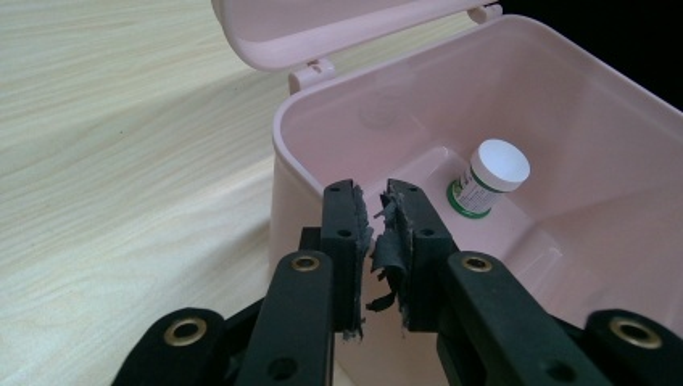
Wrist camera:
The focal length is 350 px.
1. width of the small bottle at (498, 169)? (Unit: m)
Probably around 0.032 m.
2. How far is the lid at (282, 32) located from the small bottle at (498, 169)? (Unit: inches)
I get 7.0 in.
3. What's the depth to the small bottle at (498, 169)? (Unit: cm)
I'd say 24.4 cm.
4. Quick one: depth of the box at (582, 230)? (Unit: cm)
Estimated at 26.9 cm.
